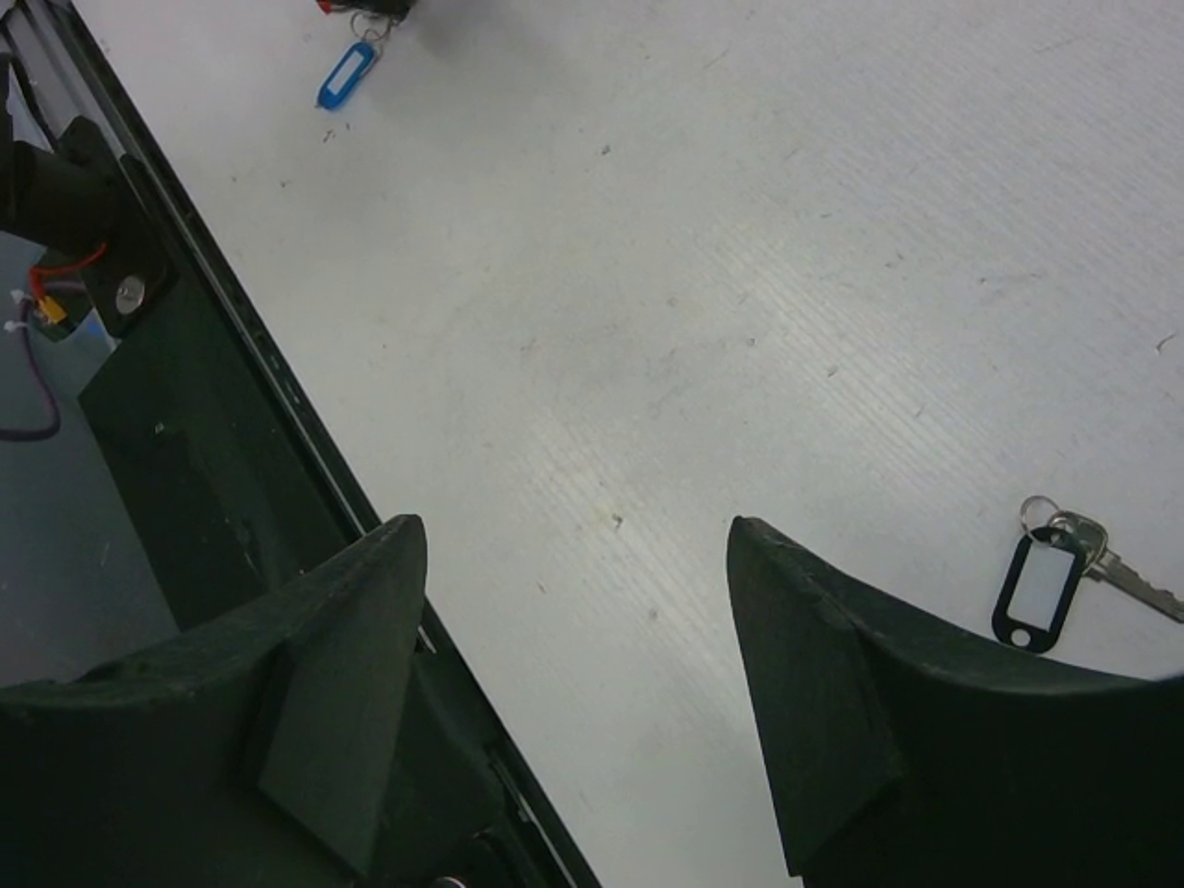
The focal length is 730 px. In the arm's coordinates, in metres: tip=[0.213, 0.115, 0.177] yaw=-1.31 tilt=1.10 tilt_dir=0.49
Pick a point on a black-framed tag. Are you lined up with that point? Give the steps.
Black-framed tag: pixel (1046, 572)
Going straight down, the gripper lands at: (749, 556)
Error right in the picture ≈ 0.111 m
Error up in the picture ≈ -0.007 m
Picture right, in the arm's axes = (cos(yaw), sin(yaw)) = (cos(-1.31), sin(-1.31)) = (0.258, -0.966)
Picture up, in the arm's axes = (-sin(yaw), cos(yaw)) = (0.966, 0.258)
Move = error right × picture right + error up × picture up = 0.111 × (0.258, -0.966) + (-0.007) × (0.966, 0.258) = (0.022, -0.109) m
New position = tip + move = (0.213, 0.115) + (0.022, -0.109) = (0.235, 0.006) m
Length of the move = √(0.022² + (-0.109)²) = 0.111 m
Lined up (within 0.02 m)? 0.111 ≥ 0.02, so no
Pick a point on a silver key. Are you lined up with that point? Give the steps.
Silver key: pixel (1103, 565)
Going straight down, the gripper lands at: (749, 556)
Error right in the picture ≈ 0.128 m
Error up in the picture ≈ -0.004 m
Picture right, in the arm's axes = (cos(yaw), sin(yaw)) = (cos(-1.31), sin(-1.31)) = (0.258, -0.966)
Picture up, in the arm's axes = (-sin(yaw), cos(yaw)) = (0.966, 0.258)
Move = error right × picture right + error up × picture up = 0.128 × (0.258, -0.966) + (-0.004) × (0.966, 0.258) = (0.029, -0.125) m
New position = tip + move = (0.213, 0.115) + (0.029, -0.125) = (0.242, -0.010) m
Length of the move = √(0.029² + (-0.125)²) = 0.128 m
Lined up (within 0.02 m)? 0.128 ≥ 0.02, so no
